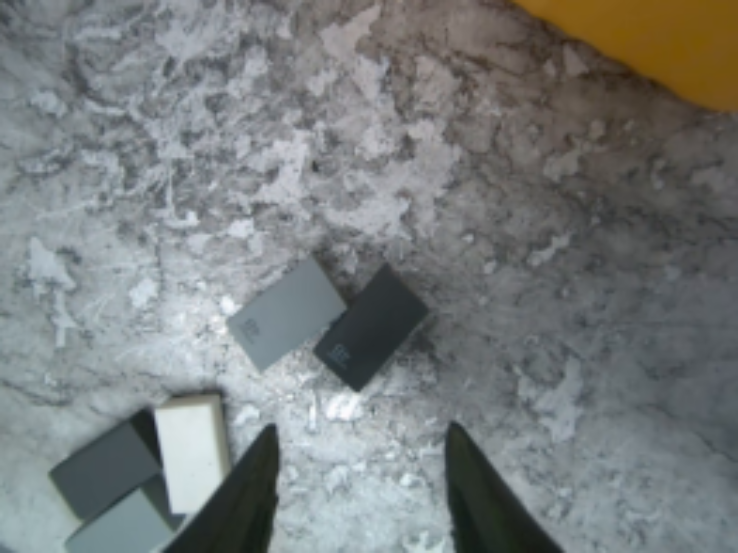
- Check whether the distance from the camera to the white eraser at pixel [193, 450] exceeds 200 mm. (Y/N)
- N
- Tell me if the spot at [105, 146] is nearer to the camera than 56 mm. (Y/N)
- N
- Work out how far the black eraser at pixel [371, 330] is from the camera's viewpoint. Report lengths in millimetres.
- about 127 mm
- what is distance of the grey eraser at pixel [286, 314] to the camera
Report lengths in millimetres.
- about 126 mm
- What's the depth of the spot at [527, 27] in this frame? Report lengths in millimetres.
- about 122 mm
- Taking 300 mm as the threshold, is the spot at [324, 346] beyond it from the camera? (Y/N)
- N
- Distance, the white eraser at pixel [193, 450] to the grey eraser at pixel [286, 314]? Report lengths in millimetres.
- about 70 mm
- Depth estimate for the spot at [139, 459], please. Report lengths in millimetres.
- about 134 mm
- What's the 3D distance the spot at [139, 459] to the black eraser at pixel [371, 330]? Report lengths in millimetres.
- about 114 mm
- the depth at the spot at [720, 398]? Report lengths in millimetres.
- about 139 mm
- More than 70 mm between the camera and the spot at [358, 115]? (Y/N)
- Y
